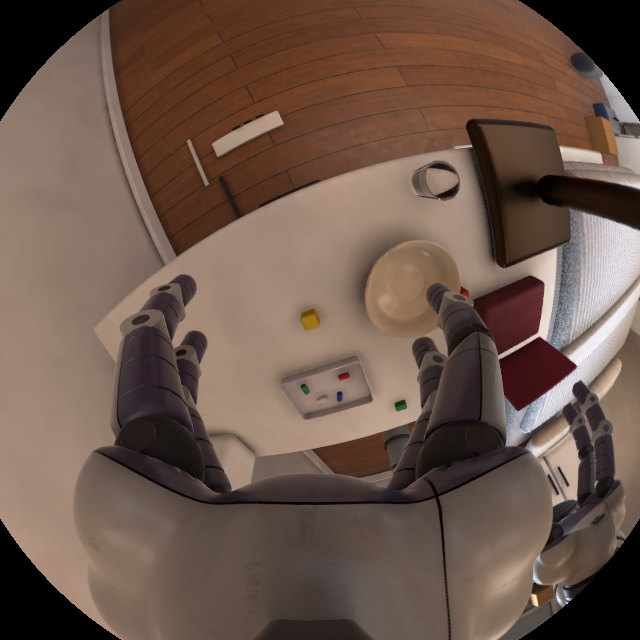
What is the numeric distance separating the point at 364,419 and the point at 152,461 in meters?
0.522

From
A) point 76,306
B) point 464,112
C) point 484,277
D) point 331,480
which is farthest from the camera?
point 464,112

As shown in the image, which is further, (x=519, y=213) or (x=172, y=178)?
(x=172, y=178)

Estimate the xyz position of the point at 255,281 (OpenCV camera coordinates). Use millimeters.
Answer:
(-99, -59, 335)

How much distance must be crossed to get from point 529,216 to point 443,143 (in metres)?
0.942

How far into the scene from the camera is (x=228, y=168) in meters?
0.858

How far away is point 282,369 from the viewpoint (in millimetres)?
416

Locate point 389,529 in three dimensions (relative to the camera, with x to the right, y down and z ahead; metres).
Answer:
(0.012, 0.035, 0.025)

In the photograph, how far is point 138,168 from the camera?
0.779 metres

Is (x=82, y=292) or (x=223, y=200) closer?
(x=82, y=292)

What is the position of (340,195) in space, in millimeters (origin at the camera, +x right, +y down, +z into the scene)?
(28, -170, 277)

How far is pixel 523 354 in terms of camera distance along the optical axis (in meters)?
0.328

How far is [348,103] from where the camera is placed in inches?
28.08

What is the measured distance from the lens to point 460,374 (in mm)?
76

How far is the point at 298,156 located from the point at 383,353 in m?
0.951

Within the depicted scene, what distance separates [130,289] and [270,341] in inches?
30.94

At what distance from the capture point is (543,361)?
0.930 ft

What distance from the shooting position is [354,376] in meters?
0.423

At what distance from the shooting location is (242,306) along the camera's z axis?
0.354 metres

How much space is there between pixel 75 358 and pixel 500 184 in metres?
1.089

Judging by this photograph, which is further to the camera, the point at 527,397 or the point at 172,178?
the point at 172,178

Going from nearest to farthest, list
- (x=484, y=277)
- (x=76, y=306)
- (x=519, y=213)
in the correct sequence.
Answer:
(x=519, y=213) < (x=484, y=277) < (x=76, y=306)

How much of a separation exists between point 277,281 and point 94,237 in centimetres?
88.7
